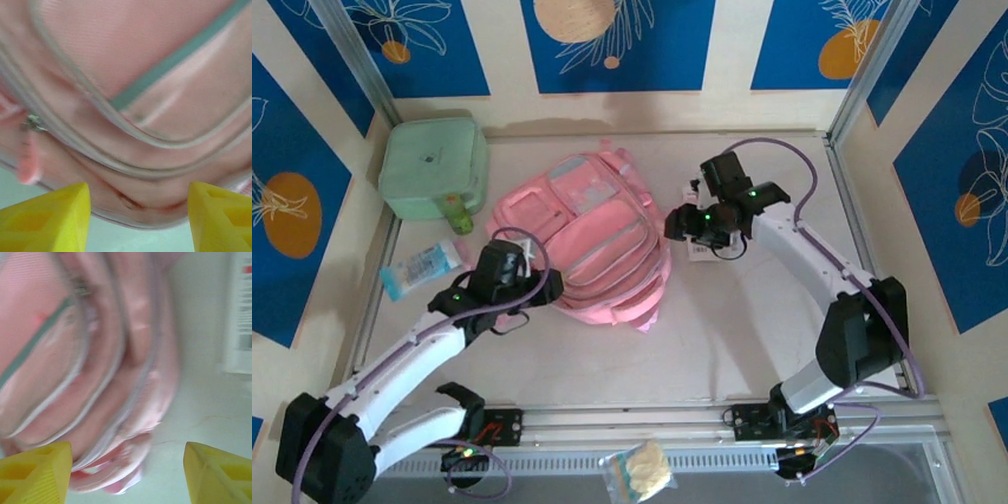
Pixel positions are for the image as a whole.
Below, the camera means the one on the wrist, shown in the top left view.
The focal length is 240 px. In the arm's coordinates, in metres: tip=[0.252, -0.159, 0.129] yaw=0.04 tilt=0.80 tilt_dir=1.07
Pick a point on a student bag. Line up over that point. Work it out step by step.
Student bag: at (140, 71)
Where the gripper would land: (88, 180)
Offset right in the picture ≈ 0.020 m
Offset up in the picture ≈ 0.066 m
Picture right, in the arm's axes = (cos(yaw), sin(yaw)) = (cos(0.04), sin(0.04)) = (0.999, 0.040)
Picture up, in the arm's axes = (-sin(yaw), cos(yaw)) = (-0.040, 0.999)
Move = offset right * picture right + offset up * picture up = 0.020 * (0.999, 0.040) + 0.066 * (-0.040, 0.999) = (0.017, 0.067) m
New position = tip + move = (0.252, -0.159) + (0.017, 0.067) = (0.269, -0.092) m
Length of the move = sqrt(0.017^2 + 0.067^2) = 0.069 m
Already lined up (within 0.02 m)? 0.069 >= 0.02, so no
